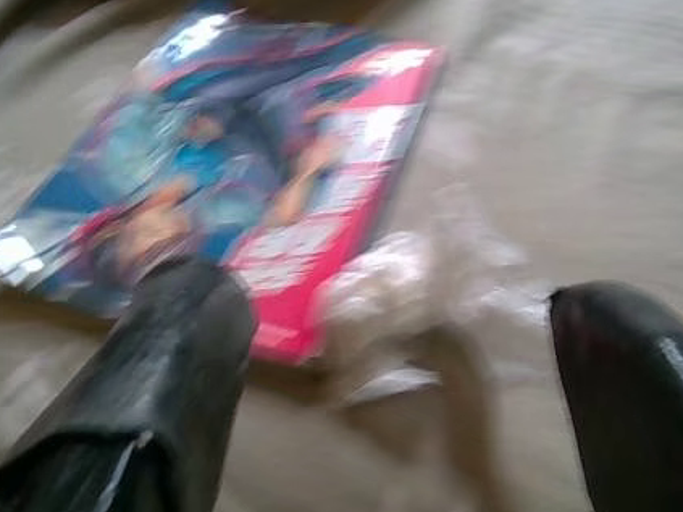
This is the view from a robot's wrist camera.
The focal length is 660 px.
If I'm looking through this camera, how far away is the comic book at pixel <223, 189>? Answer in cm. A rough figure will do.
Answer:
31 centimetres.
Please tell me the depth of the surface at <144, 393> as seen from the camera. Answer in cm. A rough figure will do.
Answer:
6 centimetres.
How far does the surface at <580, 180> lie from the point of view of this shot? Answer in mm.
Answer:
322 millimetres.
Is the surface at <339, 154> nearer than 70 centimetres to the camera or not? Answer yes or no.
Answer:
Yes.
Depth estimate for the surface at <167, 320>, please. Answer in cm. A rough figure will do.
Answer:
7 centimetres.
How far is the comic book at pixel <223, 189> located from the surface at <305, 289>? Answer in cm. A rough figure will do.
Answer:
7 centimetres.
